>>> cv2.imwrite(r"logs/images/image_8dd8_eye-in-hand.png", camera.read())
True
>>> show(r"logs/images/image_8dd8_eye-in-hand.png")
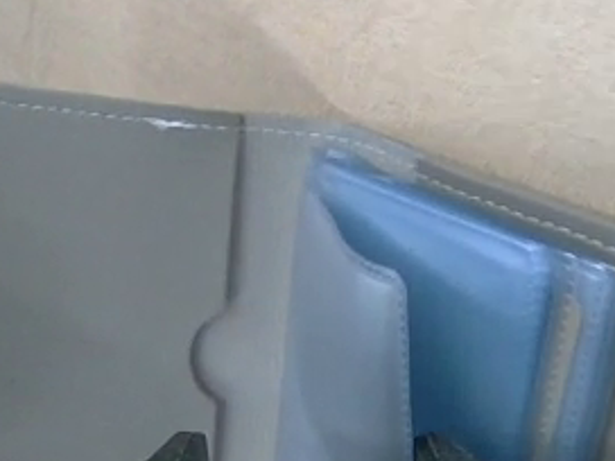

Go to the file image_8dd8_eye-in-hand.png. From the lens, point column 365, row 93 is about 17.4 centimetres away.
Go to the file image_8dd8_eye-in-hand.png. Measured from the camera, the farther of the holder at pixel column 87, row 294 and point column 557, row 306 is the holder at pixel column 87, row 294.
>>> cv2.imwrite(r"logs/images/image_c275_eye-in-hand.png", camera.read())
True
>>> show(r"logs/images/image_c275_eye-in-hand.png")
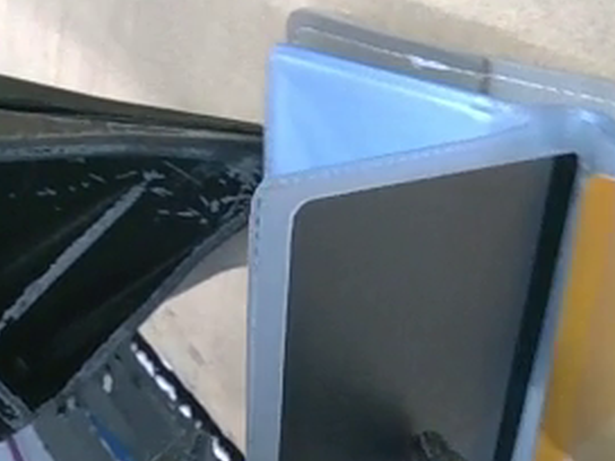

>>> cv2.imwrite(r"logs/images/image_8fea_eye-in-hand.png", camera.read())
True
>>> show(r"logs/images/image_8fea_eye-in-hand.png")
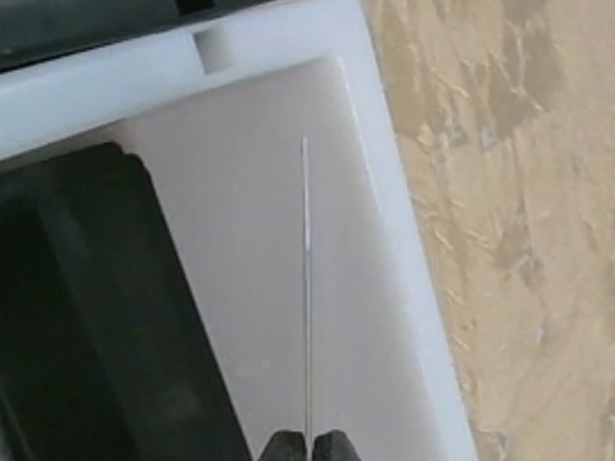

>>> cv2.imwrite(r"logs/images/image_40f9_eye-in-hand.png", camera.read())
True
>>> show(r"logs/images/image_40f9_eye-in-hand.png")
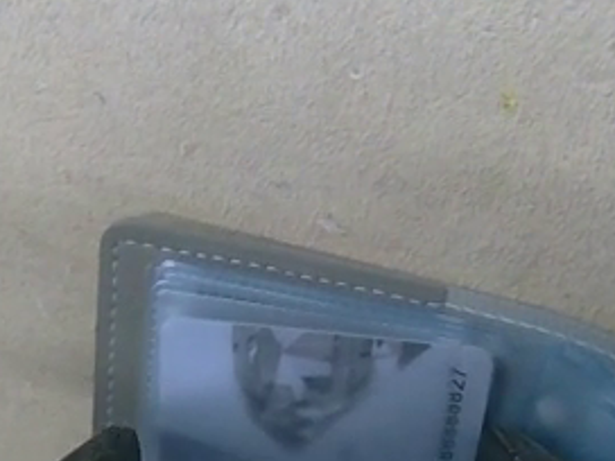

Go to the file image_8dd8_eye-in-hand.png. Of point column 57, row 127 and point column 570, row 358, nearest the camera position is point column 570, row 358.
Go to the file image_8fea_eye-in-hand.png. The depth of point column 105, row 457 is 20.2 centimetres.
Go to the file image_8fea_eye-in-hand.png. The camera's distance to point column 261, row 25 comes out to 15.0 centimetres.
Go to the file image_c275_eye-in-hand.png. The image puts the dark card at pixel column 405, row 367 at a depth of 13.9 centimetres.
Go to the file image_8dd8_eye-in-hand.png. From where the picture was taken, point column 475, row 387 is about 14.7 centimetres away.
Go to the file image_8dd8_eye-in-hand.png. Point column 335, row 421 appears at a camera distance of 16.1 centimetres.
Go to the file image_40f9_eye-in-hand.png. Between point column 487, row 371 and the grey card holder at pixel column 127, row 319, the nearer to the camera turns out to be point column 487, row 371.
